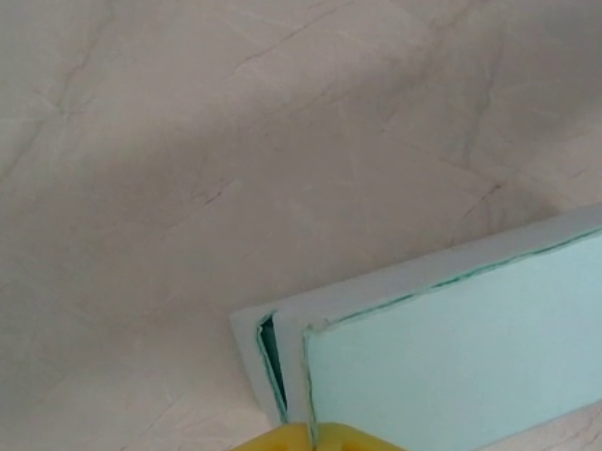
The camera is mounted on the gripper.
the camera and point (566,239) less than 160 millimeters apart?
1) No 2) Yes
2)
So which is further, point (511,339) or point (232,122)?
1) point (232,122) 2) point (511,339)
1)
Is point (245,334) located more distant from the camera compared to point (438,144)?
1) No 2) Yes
1)
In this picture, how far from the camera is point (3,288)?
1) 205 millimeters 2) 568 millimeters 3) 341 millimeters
1)
